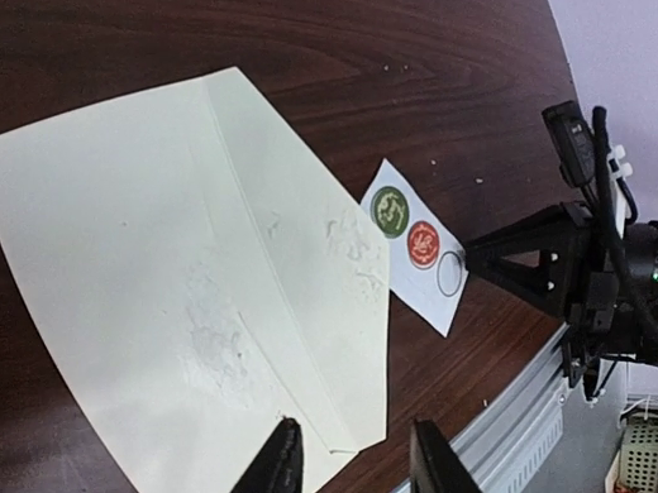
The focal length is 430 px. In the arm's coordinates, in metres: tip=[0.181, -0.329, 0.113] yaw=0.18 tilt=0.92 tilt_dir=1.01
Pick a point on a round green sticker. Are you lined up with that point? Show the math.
Round green sticker: at (390, 207)
Where the gripper would land if lowered vertically: (197, 372)
Offset right in the image: about 0.120 m
Offset up in the image: about 0.093 m
Image right, in the arm's axes = (cos(yaw), sin(yaw)) = (cos(0.18), sin(0.18)) = (0.984, 0.179)
Image up, in the arm's axes = (-sin(yaw), cos(yaw)) = (-0.179, 0.984)
Move = offset right * image right + offset up * image up = 0.120 * (0.984, 0.179) + 0.093 * (-0.179, 0.984) = (0.101, 0.113) m
New position = tip + move = (0.181, -0.329) + (0.101, 0.113) = (0.282, -0.216) m
Length of the move = sqrt(0.101^2 + 0.113^2) = 0.152 m
Lined up (within 0.02 m)? 0.152 >= 0.02, so no
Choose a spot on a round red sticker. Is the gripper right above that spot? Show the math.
Round red sticker: at (424, 239)
Where the gripper would land if lowered vertically: (197, 372)
Offset right in the image: about 0.153 m
Offset up in the image: about 0.077 m
Image right, in the arm's axes = (cos(yaw), sin(yaw)) = (cos(0.18), sin(0.18)) = (0.984, 0.179)
Image up, in the arm's axes = (-sin(yaw), cos(yaw)) = (-0.179, 0.984)
Move = offset right * image right + offset up * image up = 0.153 * (0.984, 0.179) + 0.077 * (-0.179, 0.984) = (0.137, 0.103) m
New position = tip + move = (0.181, -0.329) + (0.137, 0.103) = (0.318, -0.226) m
Length of the move = sqrt(0.137^2 + 0.103^2) = 0.171 m
Lined up (within 0.02 m)? 0.171 >= 0.02, so no
